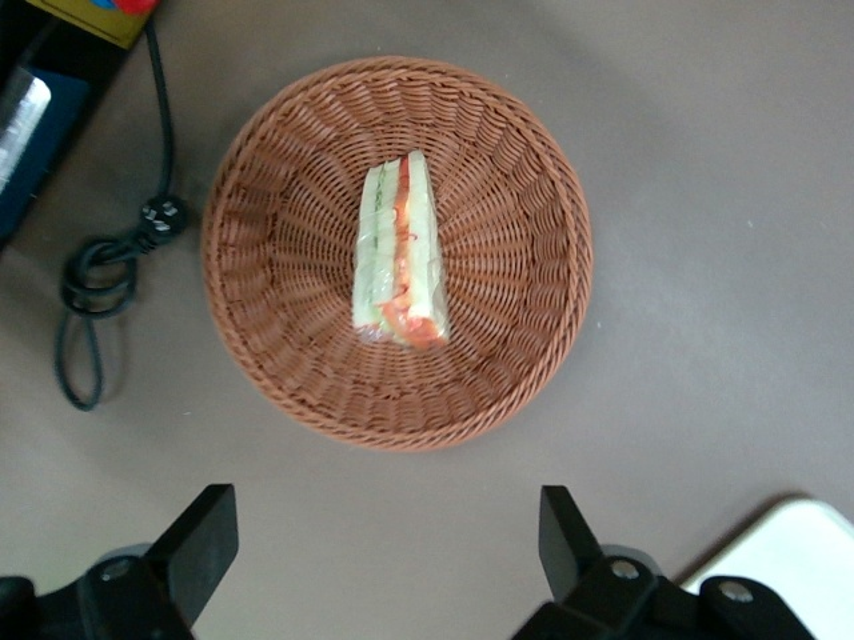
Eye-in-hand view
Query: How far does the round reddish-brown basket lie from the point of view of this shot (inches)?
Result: The camera is separated from the round reddish-brown basket by 16.8 in.
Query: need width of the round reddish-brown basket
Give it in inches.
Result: Side to side, the width of the round reddish-brown basket is about 11.4 in.
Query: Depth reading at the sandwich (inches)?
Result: The sandwich is at a depth of 13.1 in.
